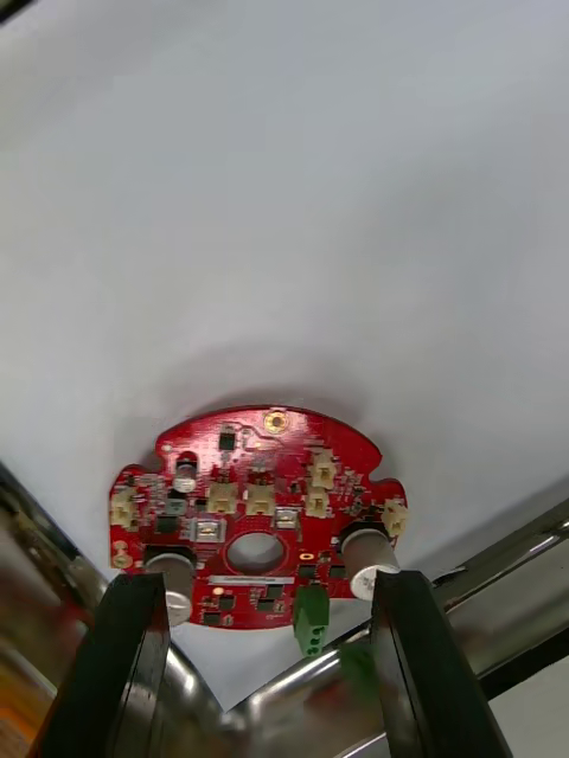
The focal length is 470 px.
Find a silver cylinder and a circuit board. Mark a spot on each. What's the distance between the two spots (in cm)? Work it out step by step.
Silver cylinder: pixel (362, 553), depth ≈ 13.9 cm
Circuit board: pixel (296, 486), depth ≈ 13.7 cm
Offset across the image ≈ 2.8 cm
Depth offset = 13.9 - 13.7 = 0.2 cm
Total distance = √(offset across the image² + depth offset²) = √(2.8² + 0.2²) = 2.8 cm
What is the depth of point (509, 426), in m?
0.155
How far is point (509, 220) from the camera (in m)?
0.138
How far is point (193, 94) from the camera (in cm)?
12.1
